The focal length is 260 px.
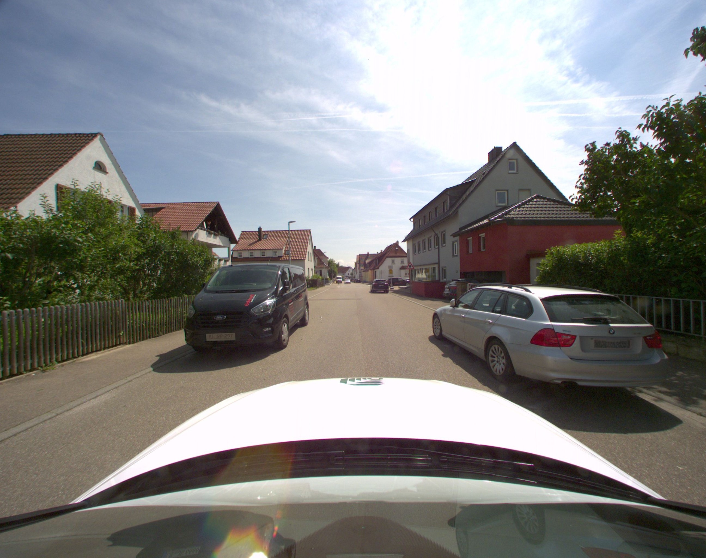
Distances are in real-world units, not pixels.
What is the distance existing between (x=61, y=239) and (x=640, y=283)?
12322 millimetres

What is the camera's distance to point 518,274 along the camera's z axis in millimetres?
14879

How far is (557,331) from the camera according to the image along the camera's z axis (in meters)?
3.24

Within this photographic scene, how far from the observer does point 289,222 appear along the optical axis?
72.2 ft

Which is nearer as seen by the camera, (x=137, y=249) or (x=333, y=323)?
(x=137, y=249)

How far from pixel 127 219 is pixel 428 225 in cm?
2416

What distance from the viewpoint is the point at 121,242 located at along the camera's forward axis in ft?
22.5

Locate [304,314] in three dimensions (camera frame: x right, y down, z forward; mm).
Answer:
(-1736, 1197, 8599)

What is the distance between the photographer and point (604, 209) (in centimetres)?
586

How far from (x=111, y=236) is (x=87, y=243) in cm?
217

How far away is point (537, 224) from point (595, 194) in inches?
354

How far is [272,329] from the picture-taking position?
5423mm

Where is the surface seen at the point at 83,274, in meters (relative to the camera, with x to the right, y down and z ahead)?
(-6.98, -0.08, 6.72)

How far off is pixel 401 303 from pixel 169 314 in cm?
1211

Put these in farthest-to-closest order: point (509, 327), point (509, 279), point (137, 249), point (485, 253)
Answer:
point (485, 253), point (509, 279), point (137, 249), point (509, 327)

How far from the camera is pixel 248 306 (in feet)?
17.0

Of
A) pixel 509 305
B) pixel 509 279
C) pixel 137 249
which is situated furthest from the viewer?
pixel 509 279

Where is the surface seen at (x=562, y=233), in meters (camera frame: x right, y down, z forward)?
(11.75, -2.46, 15.17)

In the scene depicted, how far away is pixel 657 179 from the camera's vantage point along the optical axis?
16.7ft

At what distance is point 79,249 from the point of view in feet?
19.7

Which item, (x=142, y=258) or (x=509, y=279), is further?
(x=509, y=279)

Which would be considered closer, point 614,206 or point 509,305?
point 509,305

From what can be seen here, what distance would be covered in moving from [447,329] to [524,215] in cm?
1363
